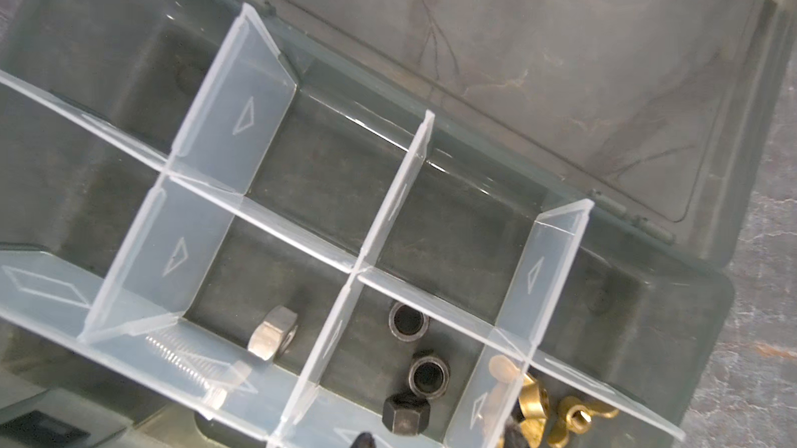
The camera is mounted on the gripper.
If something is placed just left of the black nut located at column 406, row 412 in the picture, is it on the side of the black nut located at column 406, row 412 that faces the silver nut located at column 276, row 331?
yes
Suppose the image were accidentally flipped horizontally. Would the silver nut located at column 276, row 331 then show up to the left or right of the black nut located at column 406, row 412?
right
